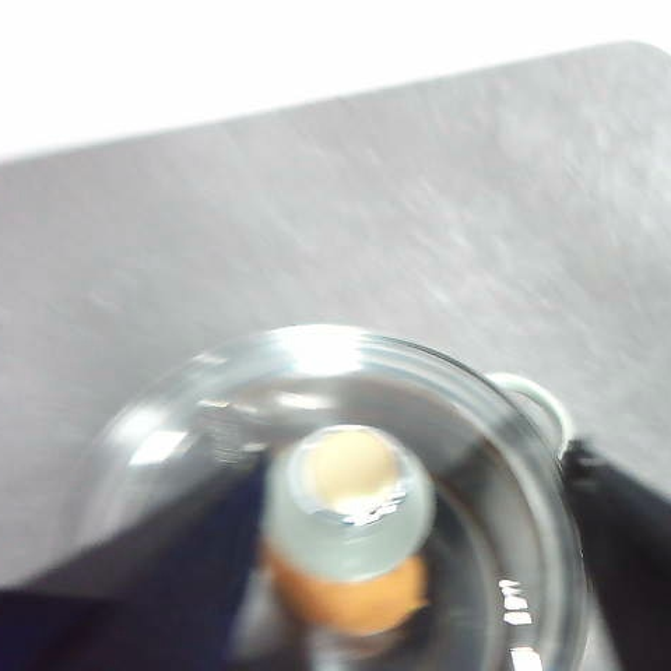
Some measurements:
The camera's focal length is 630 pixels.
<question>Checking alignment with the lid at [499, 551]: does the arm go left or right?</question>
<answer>Right.</answer>
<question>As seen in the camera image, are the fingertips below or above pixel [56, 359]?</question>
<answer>Below.</answer>
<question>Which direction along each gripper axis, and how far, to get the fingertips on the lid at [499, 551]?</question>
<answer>Right: 0.051 metres, down: 0.184 metres, forward: 0.199 metres.</answer>
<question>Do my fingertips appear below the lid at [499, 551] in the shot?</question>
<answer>No.</answer>
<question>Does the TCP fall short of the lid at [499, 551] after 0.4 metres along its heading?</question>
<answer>No.</answer>
